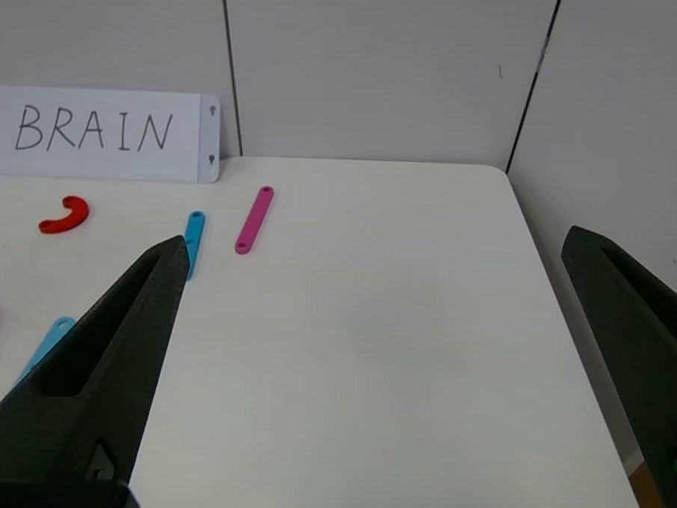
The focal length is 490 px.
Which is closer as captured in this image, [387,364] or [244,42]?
[387,364]

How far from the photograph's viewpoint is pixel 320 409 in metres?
0.42

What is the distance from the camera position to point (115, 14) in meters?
0.59

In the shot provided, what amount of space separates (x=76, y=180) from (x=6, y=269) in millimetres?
170

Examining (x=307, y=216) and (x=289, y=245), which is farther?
(x=307, y=216)

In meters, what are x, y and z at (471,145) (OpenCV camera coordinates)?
(0.190, -0.155, 0.699)

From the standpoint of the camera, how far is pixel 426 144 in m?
0.70

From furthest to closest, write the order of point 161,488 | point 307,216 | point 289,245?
point 307,216 > point 289,245 > point 161,488

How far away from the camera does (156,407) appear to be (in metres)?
0.42

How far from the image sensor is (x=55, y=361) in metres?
0.09

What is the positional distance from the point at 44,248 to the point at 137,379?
0.56m

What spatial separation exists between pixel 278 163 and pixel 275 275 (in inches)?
8.75

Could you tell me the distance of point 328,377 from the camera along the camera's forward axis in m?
0.45

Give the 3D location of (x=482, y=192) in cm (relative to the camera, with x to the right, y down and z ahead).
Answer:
(19.7, -8.4, 67.0)

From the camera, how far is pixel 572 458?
0.40m

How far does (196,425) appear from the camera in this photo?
41.0 centimetres

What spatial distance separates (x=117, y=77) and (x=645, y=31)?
0.60 m

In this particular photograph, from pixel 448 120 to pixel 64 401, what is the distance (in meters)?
0.66

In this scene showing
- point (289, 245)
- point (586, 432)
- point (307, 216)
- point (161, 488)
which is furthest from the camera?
point (307, 216)

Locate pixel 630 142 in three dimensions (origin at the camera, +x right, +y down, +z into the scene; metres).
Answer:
(0.294, -0.112, 0.492)

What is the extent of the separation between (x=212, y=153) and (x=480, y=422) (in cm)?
47.2

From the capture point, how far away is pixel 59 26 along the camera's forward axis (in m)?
0.60

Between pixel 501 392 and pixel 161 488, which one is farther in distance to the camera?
pixel 501 392
